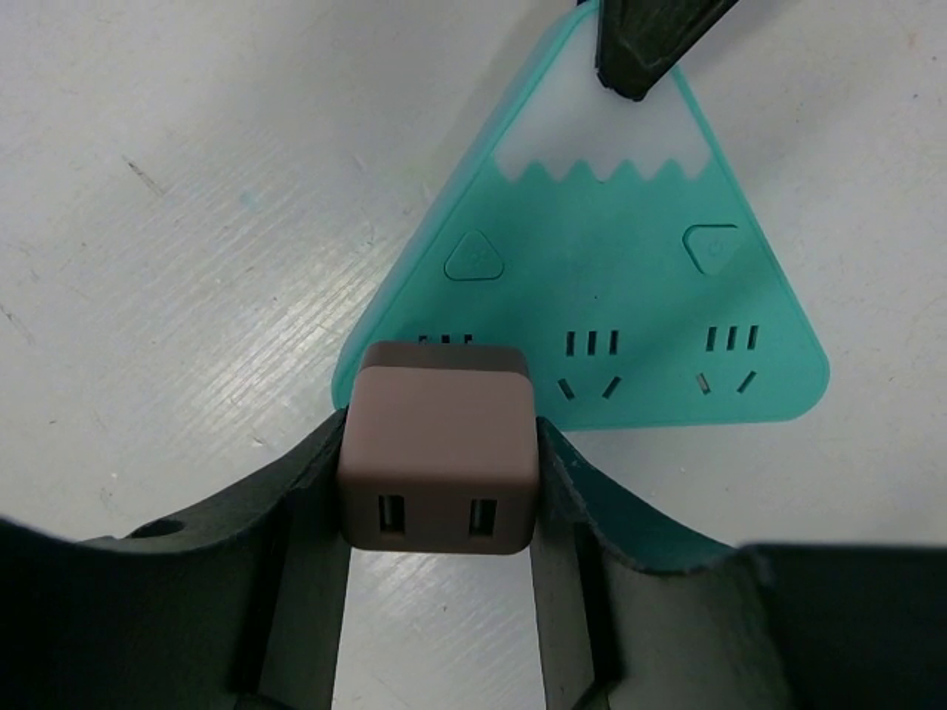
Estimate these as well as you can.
Operator: If this photo were turned upside down, would the teal wedge-shaped socket block located at x=594, y=240 show up to the left or right of the plug located at x=438, y=457?
Robot: left
Operator: For someone facing the camera, would it be right to tell them the teal wedge-shaped socket block located at x=594, y=240 is on their left compared to the plug located at x=438, y=457?
Robot: yes
